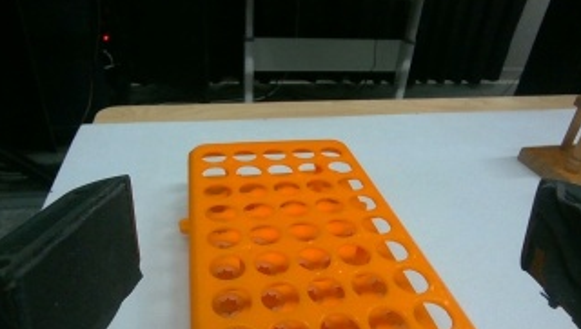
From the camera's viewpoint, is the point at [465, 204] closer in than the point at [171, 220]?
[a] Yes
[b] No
[b]
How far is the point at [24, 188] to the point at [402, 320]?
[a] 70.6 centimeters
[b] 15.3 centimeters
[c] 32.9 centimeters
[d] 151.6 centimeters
[d]
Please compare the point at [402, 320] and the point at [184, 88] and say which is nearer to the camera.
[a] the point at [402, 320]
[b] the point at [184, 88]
[a]
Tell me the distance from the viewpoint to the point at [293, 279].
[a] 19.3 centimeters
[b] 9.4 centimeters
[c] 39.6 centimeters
[a]
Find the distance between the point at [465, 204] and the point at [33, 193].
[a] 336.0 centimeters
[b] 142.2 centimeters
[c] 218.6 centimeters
[b]
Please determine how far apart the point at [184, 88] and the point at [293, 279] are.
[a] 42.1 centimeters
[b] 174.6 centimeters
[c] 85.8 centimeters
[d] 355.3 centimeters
[b]
